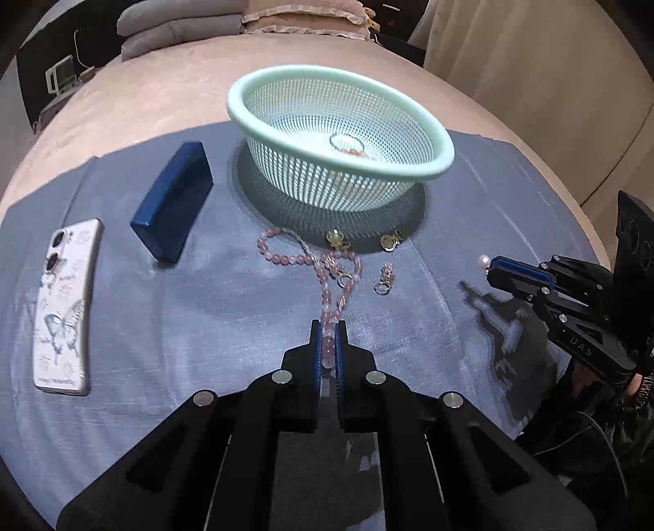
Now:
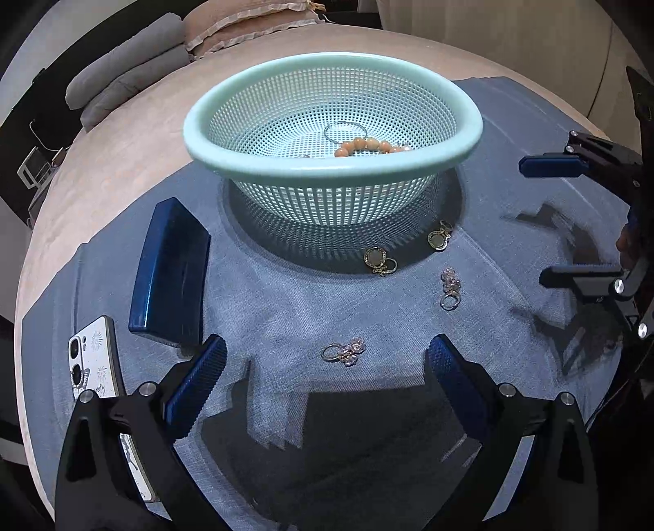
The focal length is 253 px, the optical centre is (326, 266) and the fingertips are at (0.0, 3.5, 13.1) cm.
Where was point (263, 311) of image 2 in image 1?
[236, 250]
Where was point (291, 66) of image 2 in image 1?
[324, 75]
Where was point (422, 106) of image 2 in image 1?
[415, 141]
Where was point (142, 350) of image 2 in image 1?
[121, 255]
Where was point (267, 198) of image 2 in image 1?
[271, 163]
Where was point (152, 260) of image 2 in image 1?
[169, 180]
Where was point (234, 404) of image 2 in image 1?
[188, 312]
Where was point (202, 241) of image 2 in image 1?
[205, 184]
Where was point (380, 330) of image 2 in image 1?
[319, 290]
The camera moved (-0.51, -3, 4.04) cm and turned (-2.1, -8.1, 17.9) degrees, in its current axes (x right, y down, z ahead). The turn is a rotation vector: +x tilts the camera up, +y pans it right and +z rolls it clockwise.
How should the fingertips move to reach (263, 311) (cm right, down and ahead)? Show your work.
Same point in image 1: (236, 250)
Lens distortion: small
With the camera's turn undone = (236, 250) rotated by (2.1, 8.1, -17.9) degrees = (272, 264)
Parallax in y = 264 - 311 = -47 px
Pixels from centre = 264 - 266 = -2 px
Depth = (focal length × move down - pixels from centre × move ahead) / parallax = (253 × (-3) - (-2) × 4.04) / (-47) = (-759 - (-8.08)) / (-47) = -750.92 / (-47) = 16.0 cm
Right of the camera ≈ -4.1 cm
Down from the camera ≈ 3.0 cm
Offset = (right, down, depth) - fingertips = (-4.1, 3.0, 16.0) - (0.0, 3.5, 13.1) = (-4.1, -0.5, 2.9) cm
Between the fingers? no
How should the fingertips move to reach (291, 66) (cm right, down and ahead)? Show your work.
Same point in image 1: (324, 75)
Lens distortion: too large to triangulate
Depth ≈ 18.9 cm
Right of the camera ≈ -3.4 cm
Down from the camera ≈ -19.7 cm
Offset = (right, down, depth) - fingertips = (-3.4, -19.7, 18.9) - (0.0, 3.5, 13.1) = (-3.4, -23.2, 5.8) cm
Between the fingers? no
